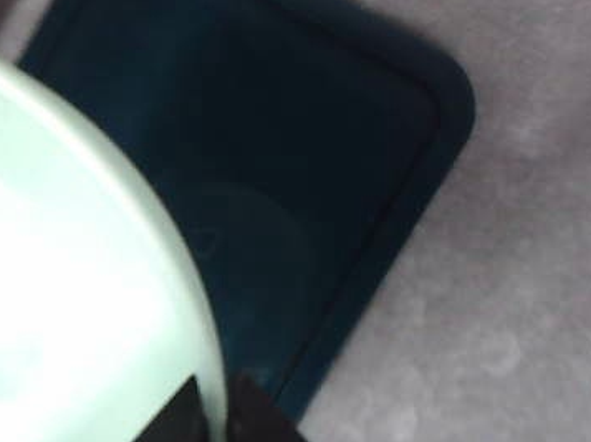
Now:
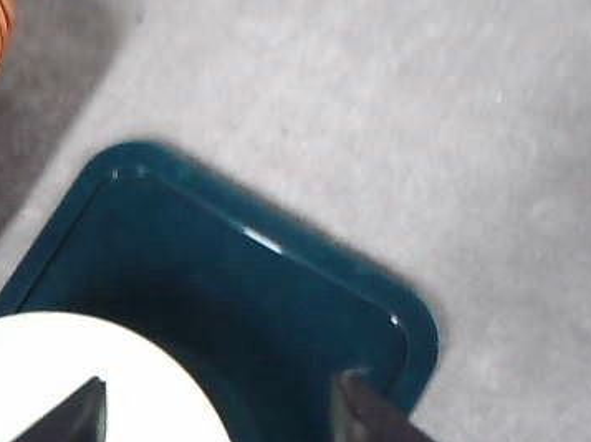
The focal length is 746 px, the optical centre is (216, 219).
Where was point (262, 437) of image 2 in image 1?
[285, 214]
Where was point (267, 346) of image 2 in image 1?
[290, 122]
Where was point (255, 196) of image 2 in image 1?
out of view
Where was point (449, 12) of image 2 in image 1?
out of view
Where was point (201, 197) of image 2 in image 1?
out of view
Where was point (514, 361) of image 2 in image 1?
[557, 128]
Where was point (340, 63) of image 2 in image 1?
out of view
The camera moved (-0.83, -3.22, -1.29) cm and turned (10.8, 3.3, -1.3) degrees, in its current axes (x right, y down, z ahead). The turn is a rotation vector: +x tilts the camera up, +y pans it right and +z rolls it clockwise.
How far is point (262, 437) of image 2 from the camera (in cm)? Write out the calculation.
Same point in image 1: (285, 214)
Lens distortion: small
Corrected for the turn = (285, 214) rotated by (-10.8, -3.3, 1.3) degrees = (241, 357)
Shift in y = 357 - 437 = -80 px
Pixels from centre = 357 - 219 = 138 px
Depth = (focal length * move down - pixels from centre * move ahead) / shift = (746 * (-3.22) - 138 * (-1.29)) / (-80) = (-2402.12 - (-178.02)) / (-80) = -2224.1 / (-80) = 27.8 cm
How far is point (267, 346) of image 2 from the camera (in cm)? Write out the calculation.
Same point in image 1: (290, 122)
Lens distortion: small
Corrected for the turn = (290, 122) rotated by (-10.8, -3.3, 1.3) degrees = (247, 265)
Shift in y = 265 - 346 = -81 px
Pixels from centre = 265 - 219 = 46 px
Depth = (focal length * move down - pixels from centre * move ahead) / shift = (746 * (-3.22) - 46 * (-1.29)) / (-81) = (-2402.12 - (-59.34)) / (-81) = -2342.78 / (-81) = 28.9 cm
